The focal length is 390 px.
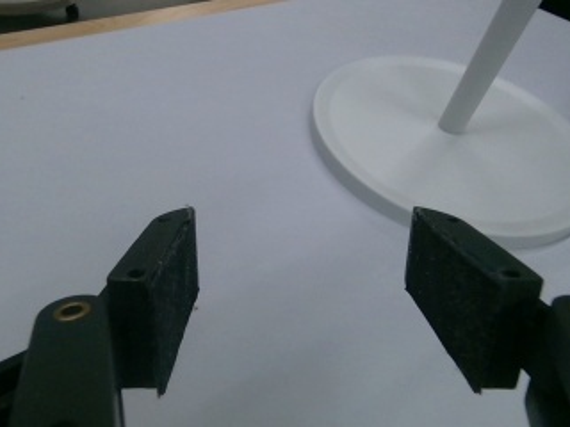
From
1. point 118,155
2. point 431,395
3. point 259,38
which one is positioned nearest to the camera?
point 431,395

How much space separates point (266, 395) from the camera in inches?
6.14

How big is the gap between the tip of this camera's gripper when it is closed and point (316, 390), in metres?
0.083

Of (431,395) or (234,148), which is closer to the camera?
(431,395)

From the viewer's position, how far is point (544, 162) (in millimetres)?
284

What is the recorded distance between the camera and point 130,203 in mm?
211

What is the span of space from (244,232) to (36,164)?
0.134 metres

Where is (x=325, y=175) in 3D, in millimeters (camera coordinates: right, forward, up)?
(25, 249, 24)

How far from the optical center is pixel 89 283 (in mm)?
176

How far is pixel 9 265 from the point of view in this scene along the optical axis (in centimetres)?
17.6

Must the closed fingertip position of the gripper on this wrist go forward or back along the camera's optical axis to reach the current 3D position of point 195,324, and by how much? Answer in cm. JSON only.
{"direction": "forward", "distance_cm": 5.8}

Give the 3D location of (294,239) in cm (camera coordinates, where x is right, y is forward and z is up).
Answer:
(0.5, 21.1, -1.4)

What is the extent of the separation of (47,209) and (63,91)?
0.118m

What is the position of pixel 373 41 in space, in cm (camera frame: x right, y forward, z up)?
(8.9, 39.5, 17.4)

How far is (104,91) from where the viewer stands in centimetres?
27.8

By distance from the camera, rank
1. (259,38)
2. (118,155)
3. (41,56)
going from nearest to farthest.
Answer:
1. (118,155)
2. (41,56)
3. (259,38)

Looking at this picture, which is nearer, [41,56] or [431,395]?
[431,395]

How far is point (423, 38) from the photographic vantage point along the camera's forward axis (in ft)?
1.366

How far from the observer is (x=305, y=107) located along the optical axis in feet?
0.980

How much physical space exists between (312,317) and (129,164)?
0.143m

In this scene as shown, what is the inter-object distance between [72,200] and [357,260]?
160mm

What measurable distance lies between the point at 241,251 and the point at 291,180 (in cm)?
6.3

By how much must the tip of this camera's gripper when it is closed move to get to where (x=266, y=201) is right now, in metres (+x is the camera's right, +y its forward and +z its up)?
(-0.015, 0.113, 0.013)

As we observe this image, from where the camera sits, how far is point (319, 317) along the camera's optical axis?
0.182 metres

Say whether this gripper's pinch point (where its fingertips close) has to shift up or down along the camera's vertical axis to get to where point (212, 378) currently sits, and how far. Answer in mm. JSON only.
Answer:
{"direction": "down", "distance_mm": 62}

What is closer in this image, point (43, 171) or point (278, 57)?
point (43, 171)

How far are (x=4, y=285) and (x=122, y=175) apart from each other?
3.37 inches
